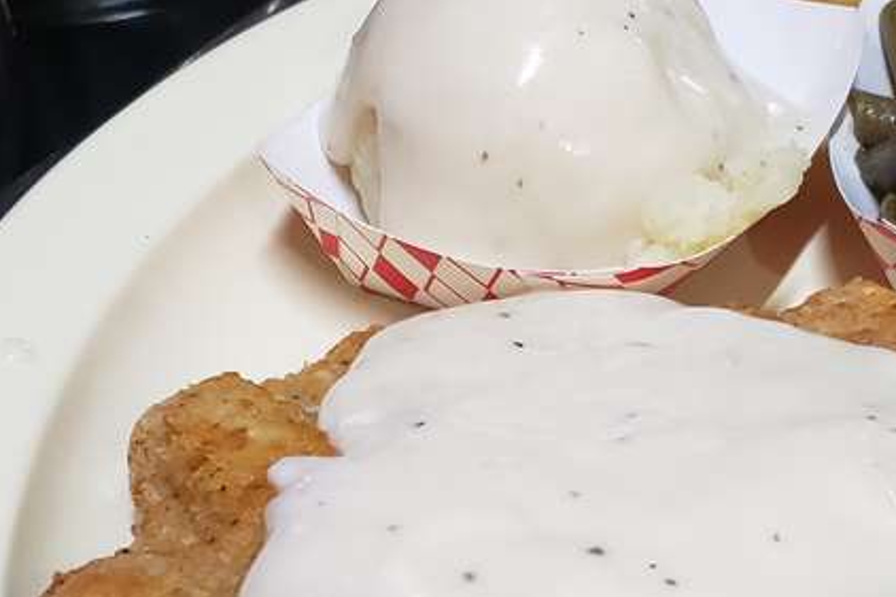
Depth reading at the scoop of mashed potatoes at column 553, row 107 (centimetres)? 49
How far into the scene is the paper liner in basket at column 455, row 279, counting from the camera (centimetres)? 49
